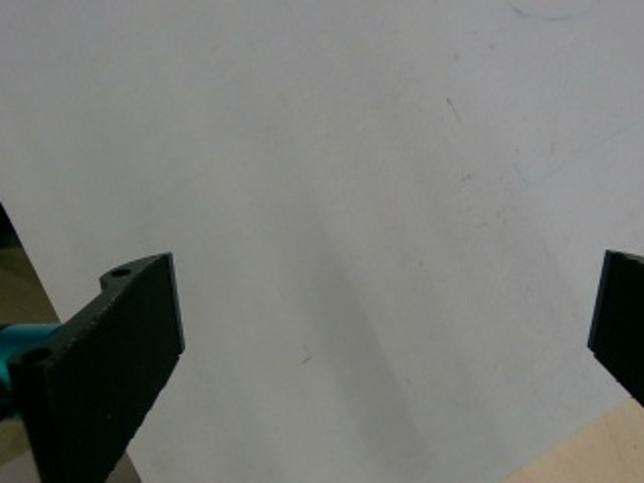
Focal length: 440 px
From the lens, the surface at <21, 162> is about 24 centimeters away.
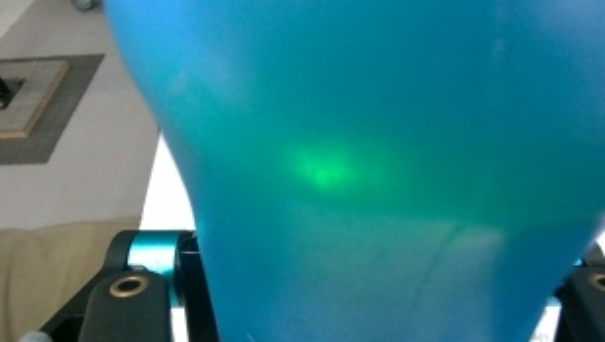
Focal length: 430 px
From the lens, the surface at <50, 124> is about 164 centimeters away.
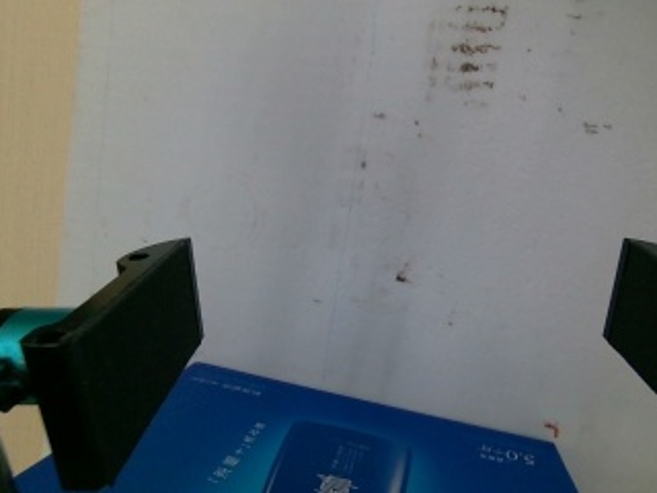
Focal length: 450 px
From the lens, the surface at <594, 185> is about 25 centimeters away.
